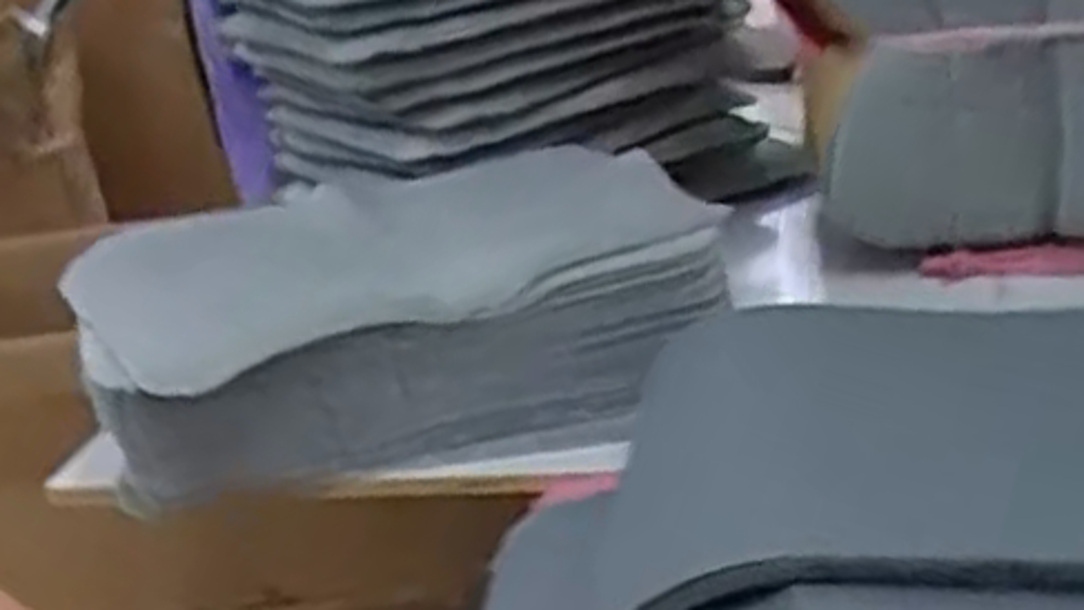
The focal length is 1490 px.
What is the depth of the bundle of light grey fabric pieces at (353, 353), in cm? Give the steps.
Edge pixels: (82, 374), (719, 235)
Actual size ≈ 26.2 cm
Apparent size = √((719 - 82)² + (374 - 235)²) = 652 px
Distance from the camera = focal length · actual size / apparent size = 1490 · 26.2 / 652 = 59.9 cm
